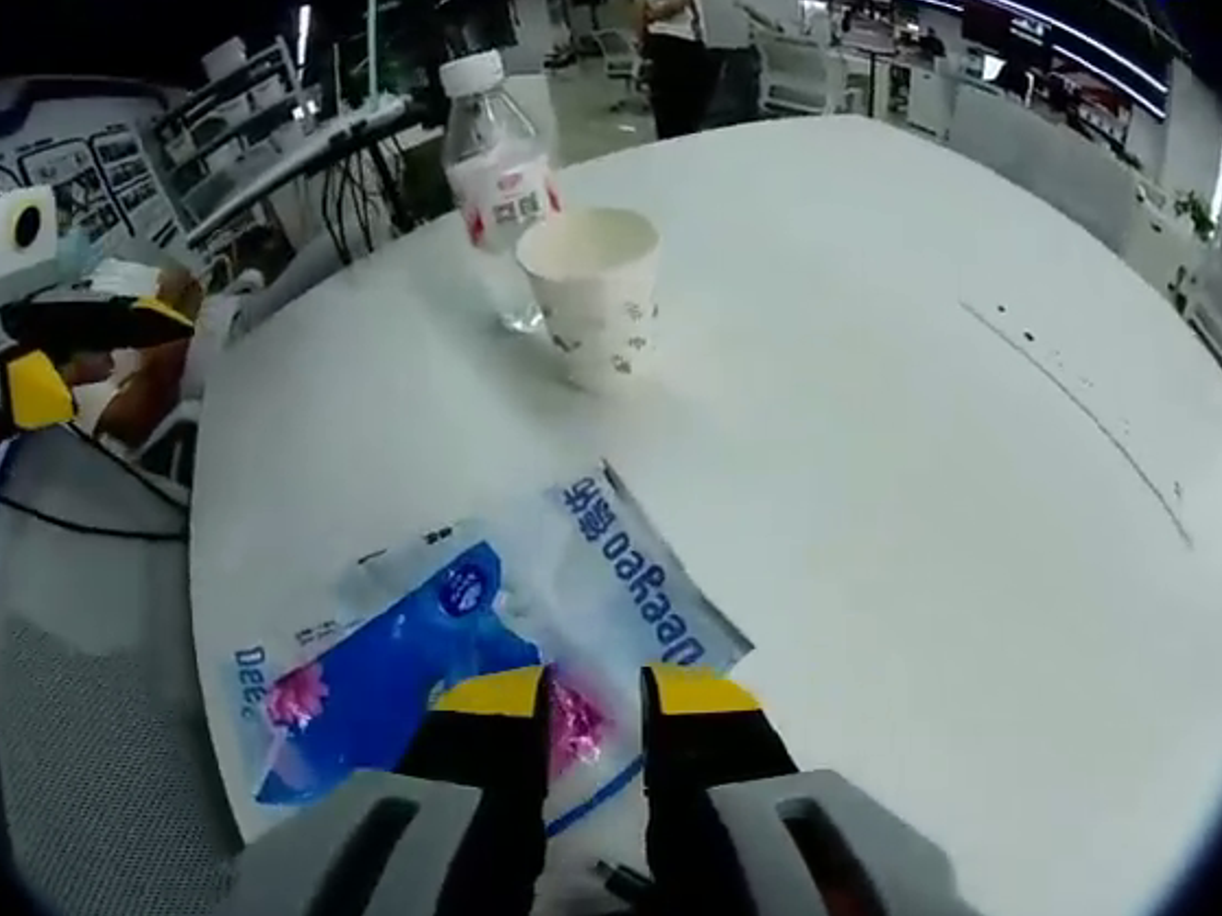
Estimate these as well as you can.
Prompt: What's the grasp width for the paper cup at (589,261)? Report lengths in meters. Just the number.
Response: 0.051

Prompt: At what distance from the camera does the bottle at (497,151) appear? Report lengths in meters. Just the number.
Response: 0.192

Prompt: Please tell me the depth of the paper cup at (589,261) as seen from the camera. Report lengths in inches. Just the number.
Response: 7.7

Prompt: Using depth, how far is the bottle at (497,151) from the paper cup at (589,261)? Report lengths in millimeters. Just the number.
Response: 80

